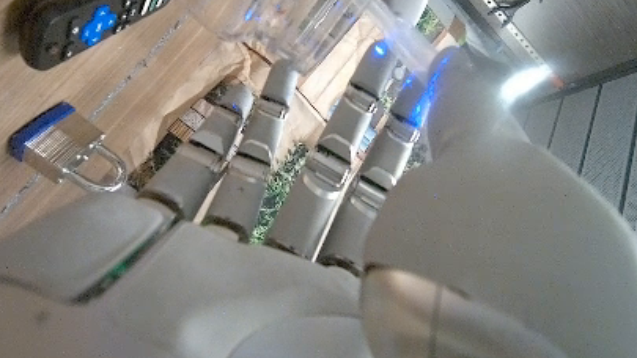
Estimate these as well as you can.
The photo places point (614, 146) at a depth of 1.70 m.
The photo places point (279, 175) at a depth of 0.71 m.
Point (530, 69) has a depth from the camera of 2.11 m.
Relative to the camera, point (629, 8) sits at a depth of 1.63 m.
